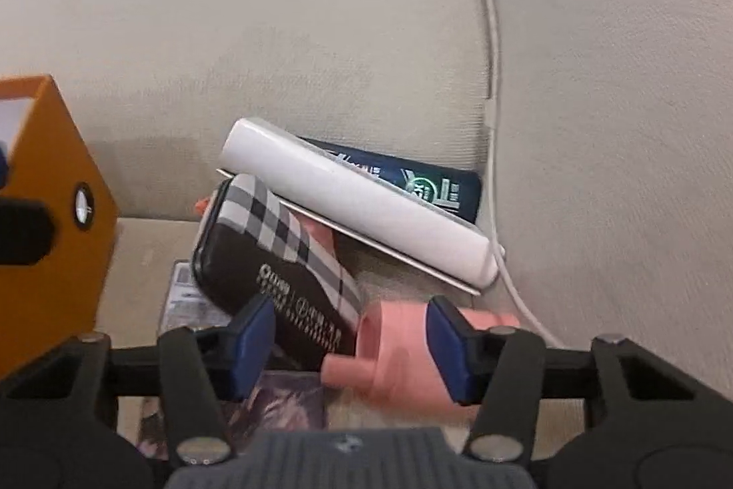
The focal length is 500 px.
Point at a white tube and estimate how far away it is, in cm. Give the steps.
Position in the image: (360, 205)
Endpoints: (227, 138), (494, 269)
Size in pixels = √((494 − 227)² + (269 − 138)²) = 297 px
Actual size ≈ 16.4 cm
Distance from the camera = focal length × actual size ÷ size in pixels = 500 × 16.4 ÷ 297 = 27.6 cm
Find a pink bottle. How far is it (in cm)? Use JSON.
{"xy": [400, 352], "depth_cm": 21.7}
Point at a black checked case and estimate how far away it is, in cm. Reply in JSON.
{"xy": [280, 252], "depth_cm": 22.8}
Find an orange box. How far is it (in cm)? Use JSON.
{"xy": [33, 307], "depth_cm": 20.4}
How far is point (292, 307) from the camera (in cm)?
23.0
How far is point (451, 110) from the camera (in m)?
0.35
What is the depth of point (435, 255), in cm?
27.0
